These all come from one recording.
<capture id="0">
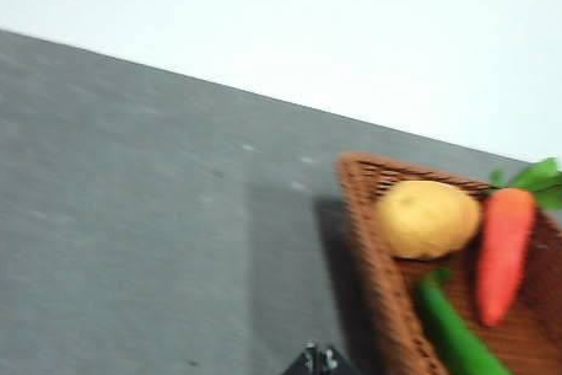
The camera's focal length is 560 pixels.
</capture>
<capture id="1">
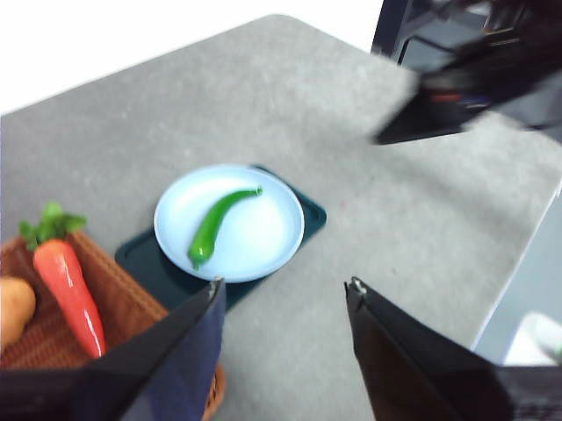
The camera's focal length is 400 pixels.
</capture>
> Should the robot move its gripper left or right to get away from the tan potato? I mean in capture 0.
left
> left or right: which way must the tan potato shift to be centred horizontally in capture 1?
right
